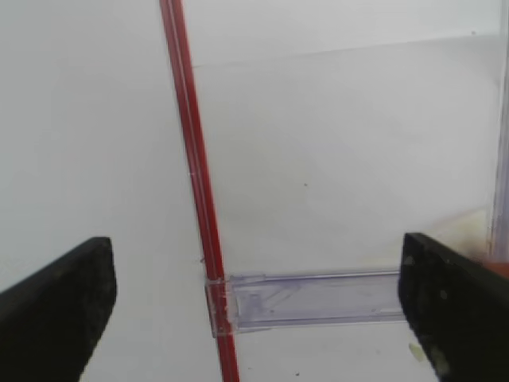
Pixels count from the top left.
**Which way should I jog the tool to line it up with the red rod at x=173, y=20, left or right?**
left

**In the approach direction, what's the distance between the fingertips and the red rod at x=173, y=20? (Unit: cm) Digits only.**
10.4

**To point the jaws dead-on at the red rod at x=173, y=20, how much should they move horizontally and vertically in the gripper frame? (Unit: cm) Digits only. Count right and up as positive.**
-4.0, 6.9

